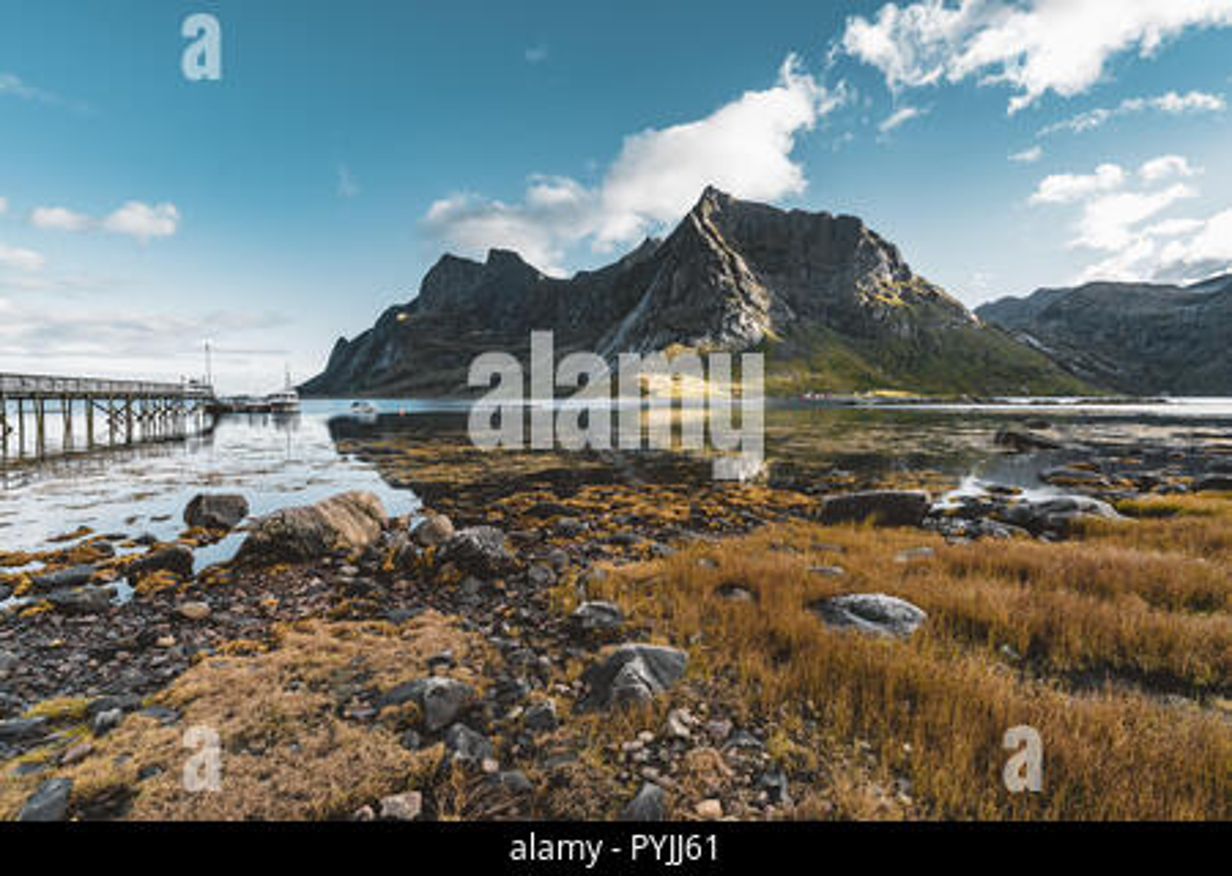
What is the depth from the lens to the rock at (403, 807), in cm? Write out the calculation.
Opposite edges: (379, 805), (423, 805)
Physical span parallel to the image plane: about 39.8 cm
Span in the image = 423 - 379 = 44 px
Focal length: about 480 px
Distance = focal length * physical span / span in the image = 480 * 39.8 / 44 = 434.2 cm
